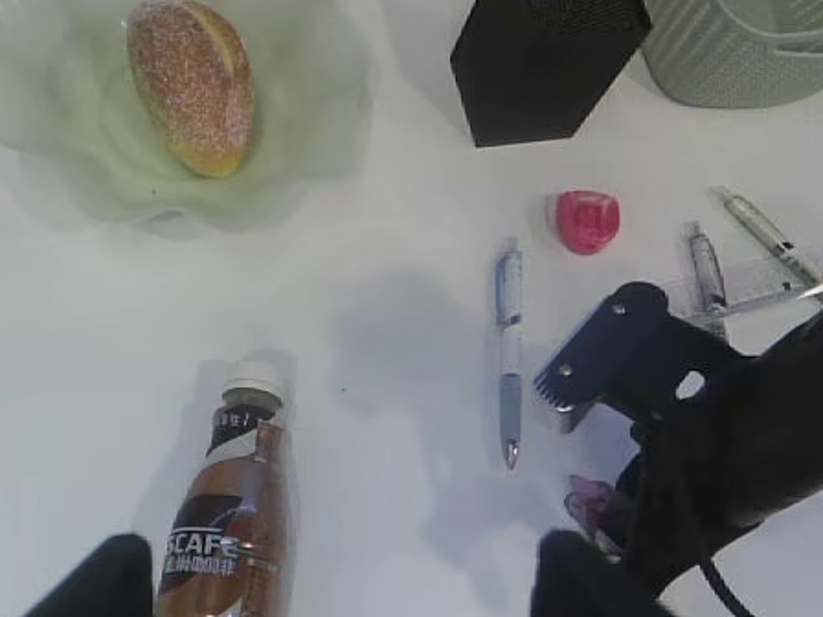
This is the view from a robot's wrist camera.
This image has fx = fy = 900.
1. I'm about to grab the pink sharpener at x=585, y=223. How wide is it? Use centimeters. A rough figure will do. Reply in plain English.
The width across the pink sharpener at x=585, y=223 works out to 4 cm.
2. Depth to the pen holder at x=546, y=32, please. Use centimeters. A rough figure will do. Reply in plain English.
From the lens, the pen holder at x=546, y=32 is about 49 cm away.
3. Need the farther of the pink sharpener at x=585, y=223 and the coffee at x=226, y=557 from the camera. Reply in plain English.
Of the pink sharpener at x=585, y=223 and the coffee at x=226, y=557, the camera is farther from the pink sharpener.
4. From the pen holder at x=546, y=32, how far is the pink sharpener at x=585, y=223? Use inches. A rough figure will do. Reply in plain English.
Between the pen holder at x=546, y=32 and the pink sharpener at x=585, y=223, the distance is 5 in.
